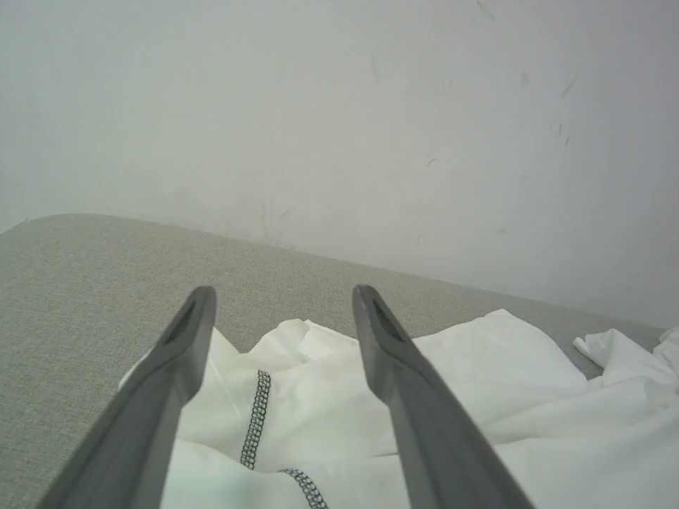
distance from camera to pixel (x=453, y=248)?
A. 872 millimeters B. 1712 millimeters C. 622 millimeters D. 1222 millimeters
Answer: C.
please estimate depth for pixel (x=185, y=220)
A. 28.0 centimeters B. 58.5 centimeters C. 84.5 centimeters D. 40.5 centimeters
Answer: B.
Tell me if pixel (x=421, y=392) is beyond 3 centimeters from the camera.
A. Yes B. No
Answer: A.
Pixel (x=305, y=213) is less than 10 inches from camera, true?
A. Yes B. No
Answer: B.
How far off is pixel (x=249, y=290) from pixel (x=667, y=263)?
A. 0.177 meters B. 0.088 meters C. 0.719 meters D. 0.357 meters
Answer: C.
